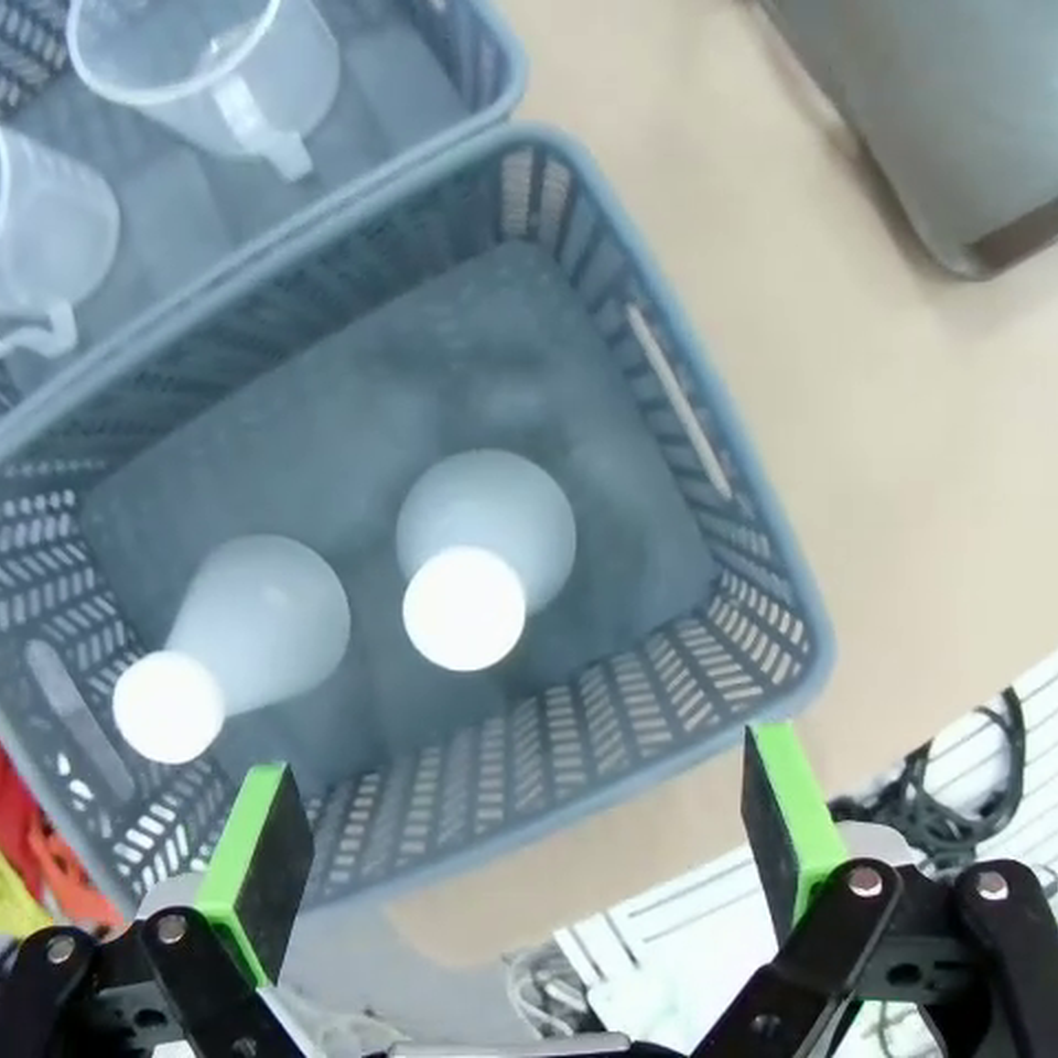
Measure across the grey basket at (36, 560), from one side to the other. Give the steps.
True size ≈ 22.1 cm
Opposite edges: (216, 287), (508, 847)
Size in pixels = √((508 − 216)² + (847 − 287)²) = 632 px
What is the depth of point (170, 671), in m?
0.264
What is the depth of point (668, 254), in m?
0.360
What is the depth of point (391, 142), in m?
0.356
